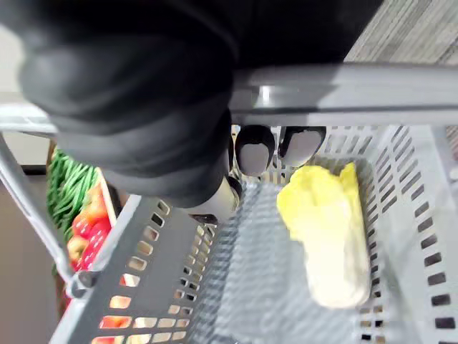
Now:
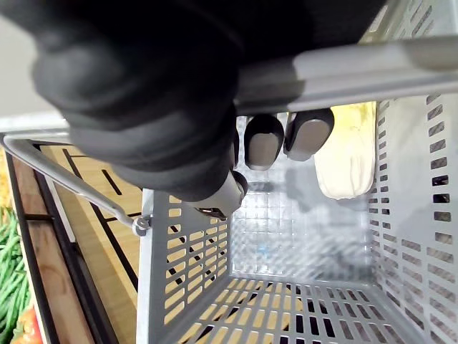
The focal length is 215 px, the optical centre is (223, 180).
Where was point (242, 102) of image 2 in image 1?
on the gripper
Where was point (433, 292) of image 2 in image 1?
out of view
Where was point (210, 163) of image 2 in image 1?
on the gripper
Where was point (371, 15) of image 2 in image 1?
on the gripper
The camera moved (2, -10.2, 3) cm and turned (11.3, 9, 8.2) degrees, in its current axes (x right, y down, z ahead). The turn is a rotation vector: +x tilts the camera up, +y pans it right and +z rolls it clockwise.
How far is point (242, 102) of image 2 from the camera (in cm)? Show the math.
In image 1: it moves with the camera, so can't triangulate
Depth by eye ≈ 6.7 cm
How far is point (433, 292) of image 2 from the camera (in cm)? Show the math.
In image 1: out of view, so can't triangulate
Depth by eye ≈ 16.5 cm
